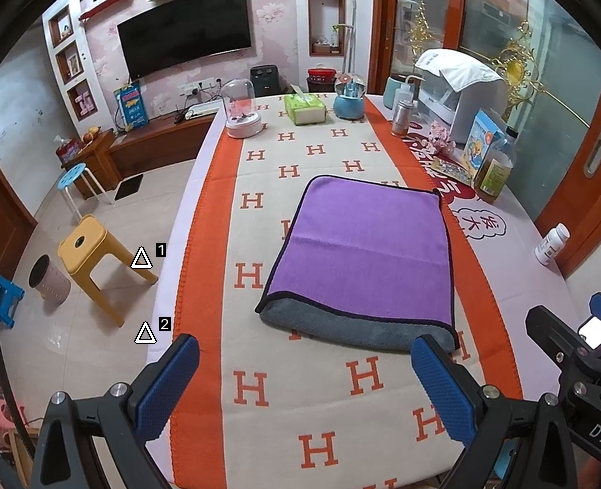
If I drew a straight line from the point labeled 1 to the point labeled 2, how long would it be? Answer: 0.508 metres
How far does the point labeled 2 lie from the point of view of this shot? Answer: 1.077 metres
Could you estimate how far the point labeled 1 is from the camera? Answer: 1.362 metres
